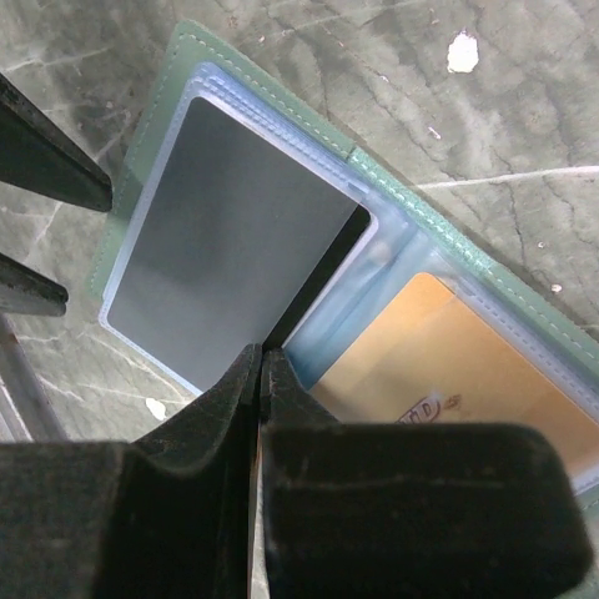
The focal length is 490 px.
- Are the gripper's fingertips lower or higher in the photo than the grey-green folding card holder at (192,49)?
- The gripper's fingertips are lower in the photo.
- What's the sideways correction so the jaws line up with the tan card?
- Laterally, the tan card lies away from the gripper tips by 0.038 metres to the right.
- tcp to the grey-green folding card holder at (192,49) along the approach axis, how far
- The forward offset of the grey-green folding card holder at (192,49) from the gripper's fingertips along the tool axis is 0.059 metres.
